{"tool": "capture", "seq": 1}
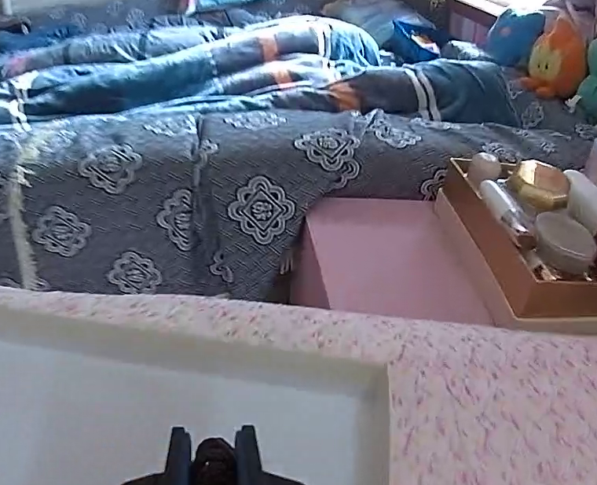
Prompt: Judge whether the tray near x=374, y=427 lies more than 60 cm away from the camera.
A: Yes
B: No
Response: B

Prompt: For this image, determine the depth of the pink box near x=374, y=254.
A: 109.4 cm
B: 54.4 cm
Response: B

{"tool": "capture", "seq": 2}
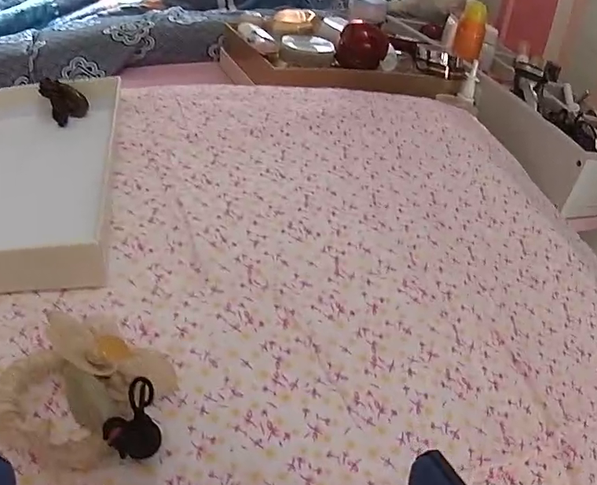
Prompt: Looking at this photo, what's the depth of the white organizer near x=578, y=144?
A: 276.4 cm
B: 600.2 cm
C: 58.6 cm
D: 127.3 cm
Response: C

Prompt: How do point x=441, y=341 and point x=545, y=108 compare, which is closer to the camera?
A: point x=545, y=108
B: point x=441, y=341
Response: B

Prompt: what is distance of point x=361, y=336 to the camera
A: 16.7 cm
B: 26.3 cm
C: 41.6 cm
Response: B

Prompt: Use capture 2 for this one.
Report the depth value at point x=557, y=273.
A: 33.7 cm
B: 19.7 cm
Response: A

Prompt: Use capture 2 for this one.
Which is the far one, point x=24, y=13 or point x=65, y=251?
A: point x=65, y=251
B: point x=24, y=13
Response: B

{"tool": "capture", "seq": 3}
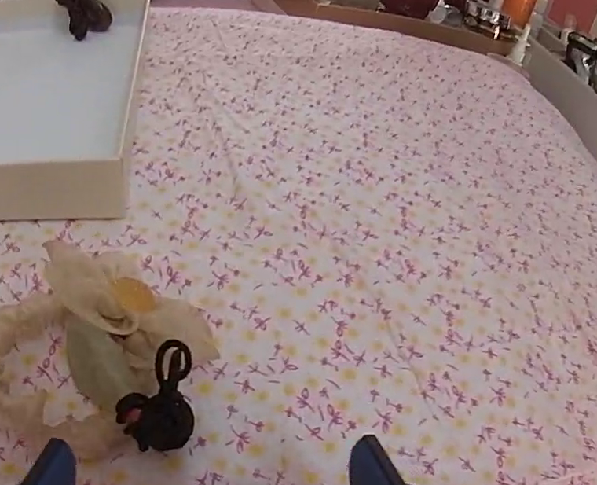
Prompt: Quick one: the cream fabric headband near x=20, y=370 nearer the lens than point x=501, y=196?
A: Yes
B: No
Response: A

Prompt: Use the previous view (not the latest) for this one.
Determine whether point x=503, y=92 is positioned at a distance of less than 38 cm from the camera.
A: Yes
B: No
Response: B

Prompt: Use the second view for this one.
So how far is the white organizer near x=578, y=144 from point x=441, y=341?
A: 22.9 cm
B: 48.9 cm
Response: B

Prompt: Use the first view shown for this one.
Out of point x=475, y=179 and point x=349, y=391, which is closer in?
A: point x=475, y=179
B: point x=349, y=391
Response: B

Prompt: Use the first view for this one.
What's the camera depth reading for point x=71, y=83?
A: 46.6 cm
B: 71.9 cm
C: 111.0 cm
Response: C

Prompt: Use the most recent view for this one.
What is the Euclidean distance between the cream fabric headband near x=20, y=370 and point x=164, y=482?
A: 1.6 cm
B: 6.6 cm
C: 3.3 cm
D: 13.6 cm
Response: B

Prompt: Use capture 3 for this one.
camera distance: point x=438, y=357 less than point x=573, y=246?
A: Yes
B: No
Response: A

